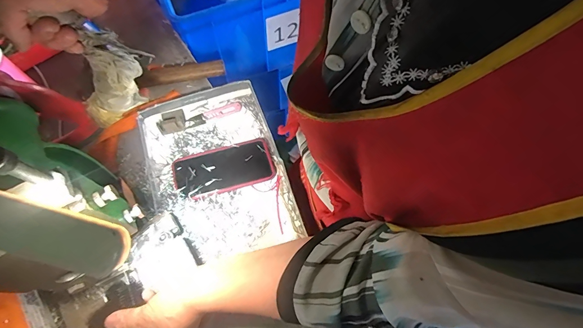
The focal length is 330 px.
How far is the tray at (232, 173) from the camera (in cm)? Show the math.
Opposite edges: (189, 94), (240, 252)
Physical size ~ 28.0 cm
Apparent size = sqrt((240 - 189)**2 + (252 - 94)**2) = 166 px
Depth = focal length * physical size / apparent size = 330 * 28.0 / 166 = 55.7 cm
